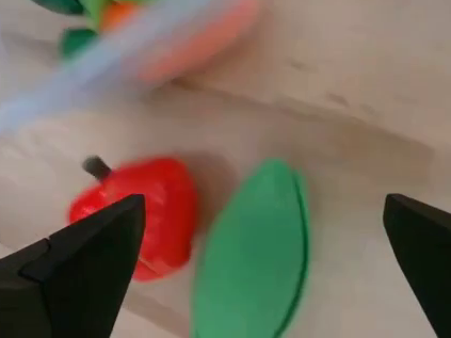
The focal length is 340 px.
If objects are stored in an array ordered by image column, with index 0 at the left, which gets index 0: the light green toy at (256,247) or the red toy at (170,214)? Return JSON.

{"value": "the red toy"}

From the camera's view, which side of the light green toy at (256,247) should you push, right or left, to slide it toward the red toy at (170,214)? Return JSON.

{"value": "right"}

